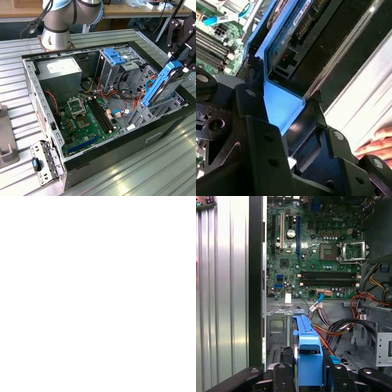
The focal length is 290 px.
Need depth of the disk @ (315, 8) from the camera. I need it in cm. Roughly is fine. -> About 14 centimetres.
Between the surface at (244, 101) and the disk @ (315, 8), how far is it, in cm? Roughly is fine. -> About 6 centimetres.
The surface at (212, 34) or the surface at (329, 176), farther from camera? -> The surface at (212, 34).
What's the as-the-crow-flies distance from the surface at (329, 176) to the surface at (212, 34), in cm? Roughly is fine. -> About 33 centimetres.
